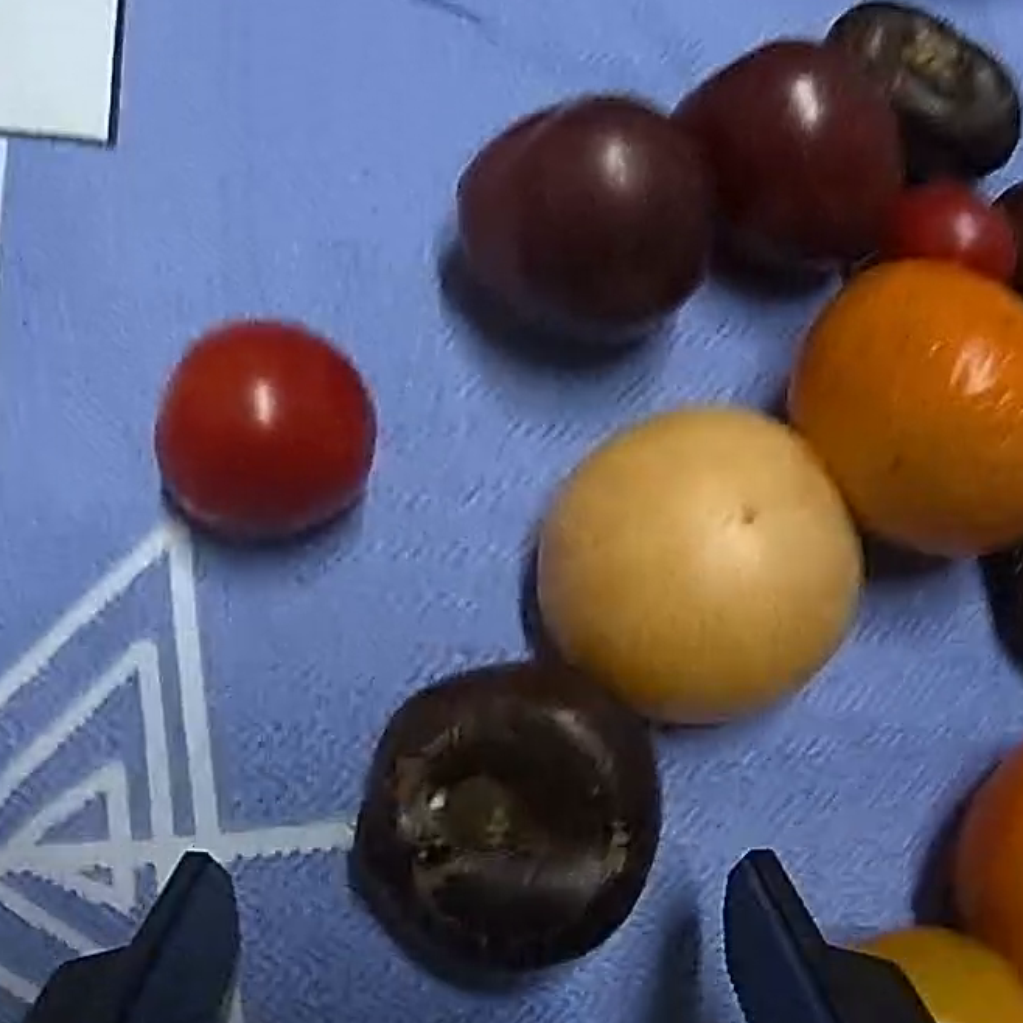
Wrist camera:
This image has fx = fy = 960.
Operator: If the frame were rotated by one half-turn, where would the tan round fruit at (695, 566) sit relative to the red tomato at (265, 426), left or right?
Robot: left
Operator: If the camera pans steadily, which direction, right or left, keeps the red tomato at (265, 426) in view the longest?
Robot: left
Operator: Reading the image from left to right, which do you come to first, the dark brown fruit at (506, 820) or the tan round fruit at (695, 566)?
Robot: the dark brown fruit
